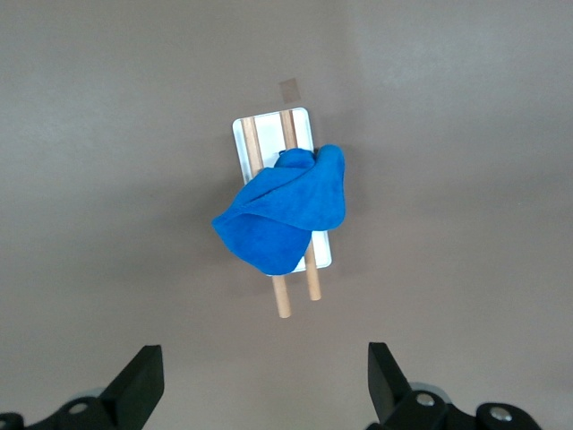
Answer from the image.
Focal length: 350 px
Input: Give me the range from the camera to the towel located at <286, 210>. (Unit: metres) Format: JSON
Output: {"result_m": 0.339}
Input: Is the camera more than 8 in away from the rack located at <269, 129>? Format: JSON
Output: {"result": true}
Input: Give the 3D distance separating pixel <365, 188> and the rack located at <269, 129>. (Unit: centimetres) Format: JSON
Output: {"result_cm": 16.5}
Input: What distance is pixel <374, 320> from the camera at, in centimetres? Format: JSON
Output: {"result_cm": 57.6}
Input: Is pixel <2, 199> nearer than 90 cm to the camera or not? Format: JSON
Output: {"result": true}
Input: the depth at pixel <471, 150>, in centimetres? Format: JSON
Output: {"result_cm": 50.0}
